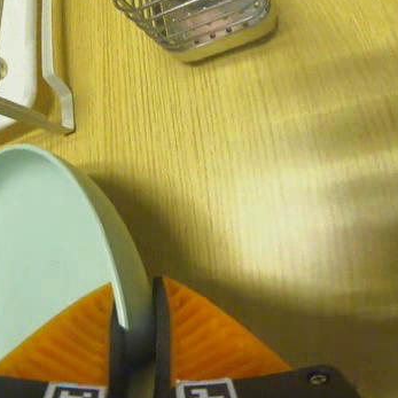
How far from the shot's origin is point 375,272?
16.0cm

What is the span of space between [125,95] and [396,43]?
0.170 m

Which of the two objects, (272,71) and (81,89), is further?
(81,89)

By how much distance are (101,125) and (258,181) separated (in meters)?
0.115

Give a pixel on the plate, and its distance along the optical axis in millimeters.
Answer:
[24,260], 210 millimeters

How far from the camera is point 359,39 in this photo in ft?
0.561

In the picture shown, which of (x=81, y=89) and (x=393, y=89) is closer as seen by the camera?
(x=393, y=89)

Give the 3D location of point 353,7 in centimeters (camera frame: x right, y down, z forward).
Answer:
(9.2, -11.6, 17.2)

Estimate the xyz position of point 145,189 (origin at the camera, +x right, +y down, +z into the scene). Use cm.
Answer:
(-3.0, -0.6, 21.5)

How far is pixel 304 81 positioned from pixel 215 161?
0.068 m

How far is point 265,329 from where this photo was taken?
6.97 inches

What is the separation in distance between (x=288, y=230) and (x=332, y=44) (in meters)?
0.113

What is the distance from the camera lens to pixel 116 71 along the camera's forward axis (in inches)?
9.35

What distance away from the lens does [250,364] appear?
3.81 inches

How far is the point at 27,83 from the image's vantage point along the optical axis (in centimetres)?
24.7

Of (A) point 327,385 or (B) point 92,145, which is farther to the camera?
(B) point 92,145

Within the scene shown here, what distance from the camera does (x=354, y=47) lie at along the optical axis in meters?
0.172

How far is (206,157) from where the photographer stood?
20.3 cm
